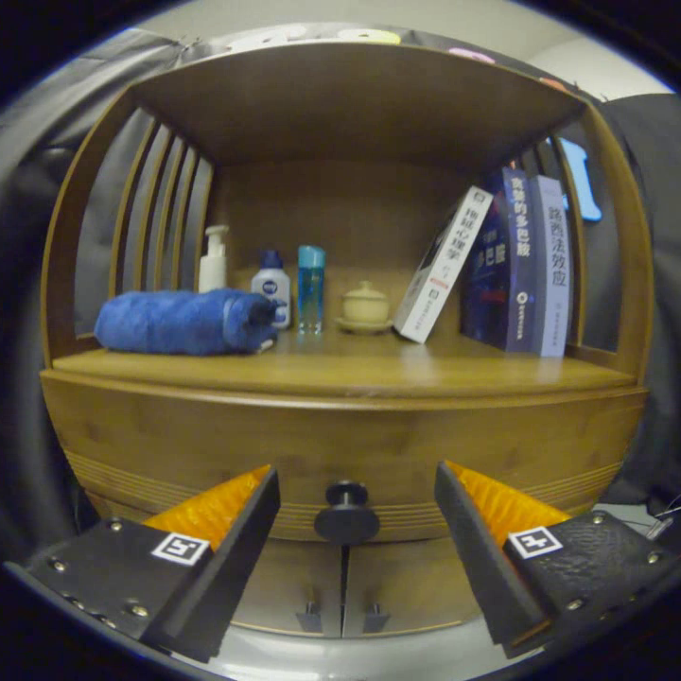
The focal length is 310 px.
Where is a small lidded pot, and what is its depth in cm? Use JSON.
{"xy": [365, 305], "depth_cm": 42.2}
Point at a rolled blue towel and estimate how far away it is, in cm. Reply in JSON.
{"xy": [183, 322], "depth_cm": 22.9}
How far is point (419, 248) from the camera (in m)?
0.52
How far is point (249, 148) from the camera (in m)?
0.40
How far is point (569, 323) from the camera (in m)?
0.30
